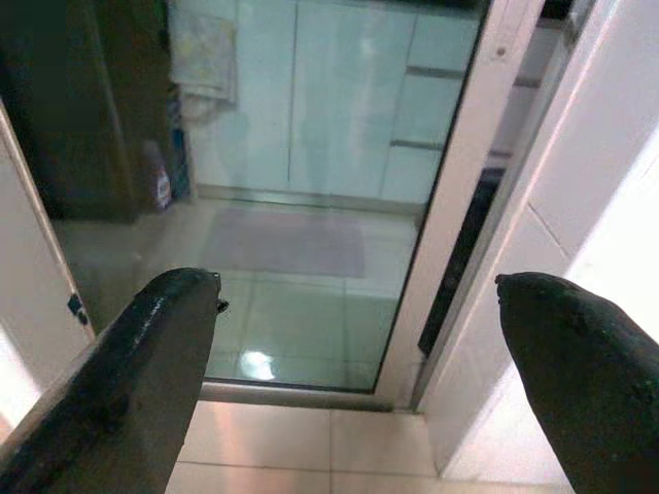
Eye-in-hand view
Between pixel x=639, y=136 and pixel x=570, y=109, what's the distance in centimetres?
Answer:
8.8
Between pixel x=423, y=341 and pixel x=340, y=426, what's the distance in centimetres?
Answer:
21.9
Between pixel x=599, y=412 and pixel x=207, y=328, what's the distance in centimetres?
Answer:
7.5
Pixel x=599, y=412 and pixel x=570, y=109: which of them is farther from the lens?
Answer:
pixel x=570, y=109
Which is closer: pixel x=639, y=136, pixel x=423, y=341?
Answer:
pixel x=639, y=136
